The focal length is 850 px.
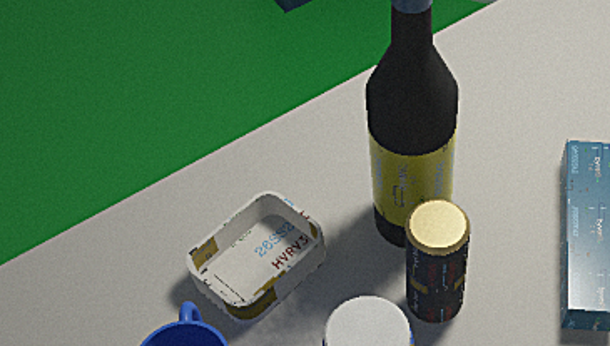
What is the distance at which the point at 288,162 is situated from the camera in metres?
0.895

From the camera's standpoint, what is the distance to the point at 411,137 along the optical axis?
67.8cm

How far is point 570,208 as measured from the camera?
779 mm

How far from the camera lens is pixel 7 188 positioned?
192.8 cm

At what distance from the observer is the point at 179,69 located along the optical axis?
2.084 metres
